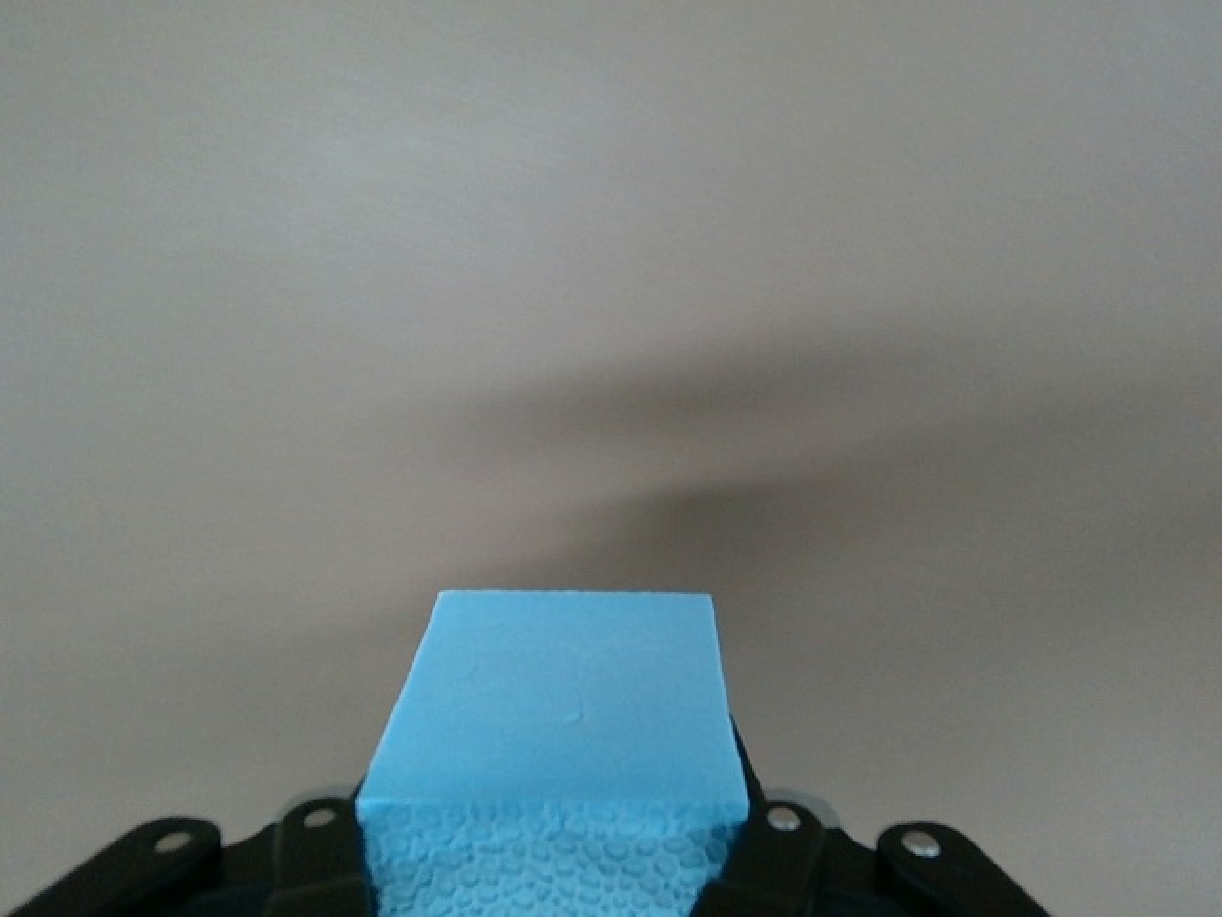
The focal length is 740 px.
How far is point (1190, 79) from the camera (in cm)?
28.7
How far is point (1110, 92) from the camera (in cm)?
28.7
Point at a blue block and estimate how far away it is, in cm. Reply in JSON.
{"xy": [558, 768], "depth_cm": 11.6}
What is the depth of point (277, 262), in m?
0.29
